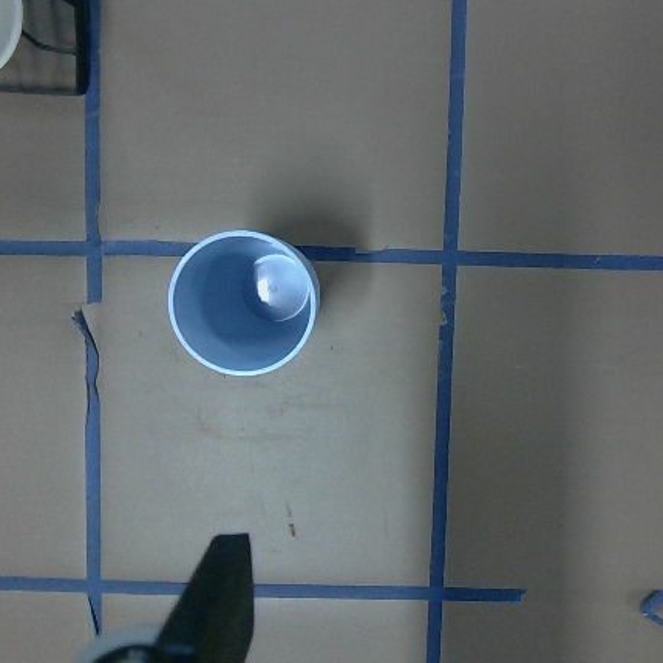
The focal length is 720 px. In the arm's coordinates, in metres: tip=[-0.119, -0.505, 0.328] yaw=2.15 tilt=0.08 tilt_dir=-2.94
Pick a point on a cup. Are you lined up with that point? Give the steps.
Cup: pixel (244, 288)
Where the gripper would land: (417, 361)
Gap right in the image ≈ -0.116 m
Gap up in the image ≈ 0.053 m
Image right, in the arm's axes = (cos(yaw), sin(yaw)) = (cos(2.15), sin(2.15)) = (-0.547, 0.837)
Image up, in the arm's axes = (-sin(yaw), cos(yaw)) = (-0.837, -0.547)
Move = gap right × image right + gap up × image up = -0.116 × (-0.547, 0.837) + 0.053 × (-0.837, -0.547) = (0.019, -0.126) m
Goal = tip + move = (-0.119, -0.505) + (0.019, -0.126) = (-0.100, -0.631) m
Distance to move = √(0.019² + (-0.126)²) = 0.127 m
Lined up (within 0.02 m)? 0.127 ≥ 0.02, so no
